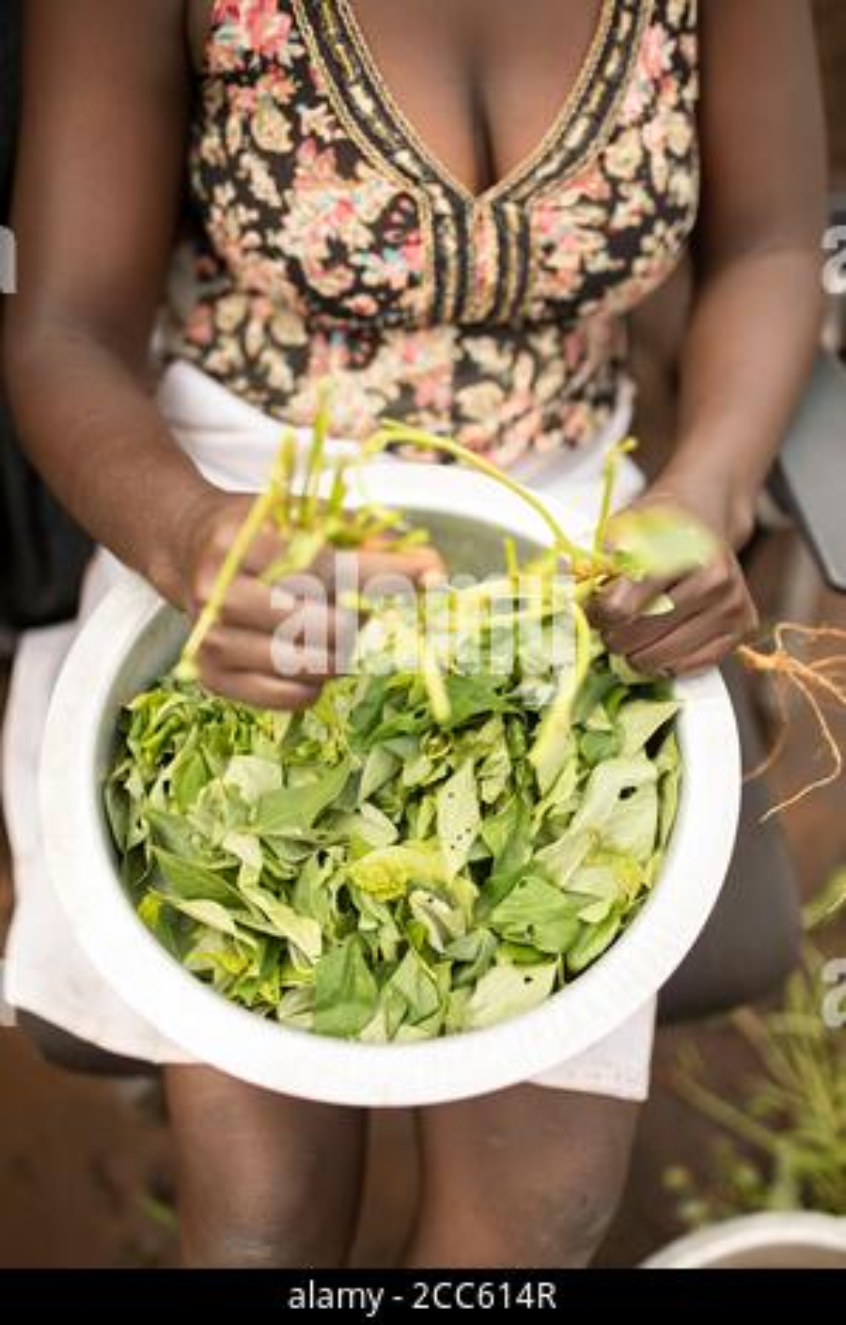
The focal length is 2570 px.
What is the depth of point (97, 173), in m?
1.50
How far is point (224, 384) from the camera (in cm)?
163.2
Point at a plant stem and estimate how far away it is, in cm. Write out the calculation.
Position in the image: (489, 472)
Edges: (387, 421), (593, 559)
Size in pixels = sqrt((593 - 387)^2 + (559 - 421)^2) = 248 px
Actual size: about 12.6 cm
Depth = focal length * actual size / size in pixels = 2570 * 12.6 / 248 = 130.6 cm
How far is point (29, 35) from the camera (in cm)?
148.9
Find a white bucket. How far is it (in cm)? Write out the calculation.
Position in the image: (320, 1058)
Edges: (43, 804), (709, 911)
Size in pixels = sqrt((709 - 43)^2 + (911 - 804)^2) = 675 px
Actual size: about 35.6 cm
Depth = focal length * actual size / size in pixels = 2570 * 35.6 / 675 = 135.5 cm
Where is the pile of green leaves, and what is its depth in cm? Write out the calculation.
Position in the image: (407, 785)
Edges: (176, 954), (706, 553)
Size in pixels = sqrt((706 - 176)^2 + (954 - 553)^2) = 665 px
Actual size: about 35.9 cm
Depth = focal length * actual size / size in pixels = 2570 * 35.9 / 665 = 138.7 cm
